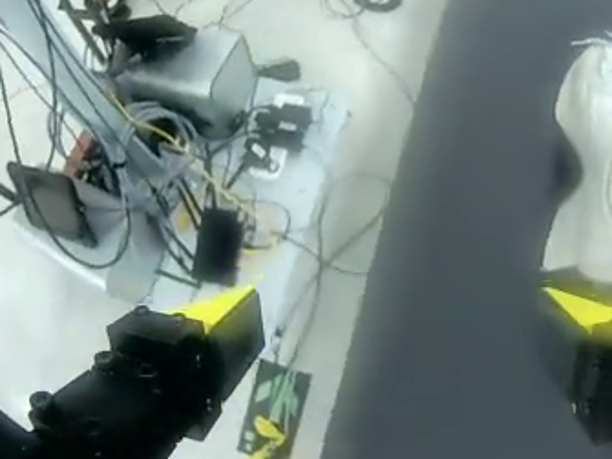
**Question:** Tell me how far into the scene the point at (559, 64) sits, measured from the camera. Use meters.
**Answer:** That's 0.352 meters.

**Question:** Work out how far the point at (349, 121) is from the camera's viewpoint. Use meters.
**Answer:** I'd estimate 1.205 meters.

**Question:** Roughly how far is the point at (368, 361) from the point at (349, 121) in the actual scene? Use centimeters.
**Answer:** About 101.6 centimeters apart.

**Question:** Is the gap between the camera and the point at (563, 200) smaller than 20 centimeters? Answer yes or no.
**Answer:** no

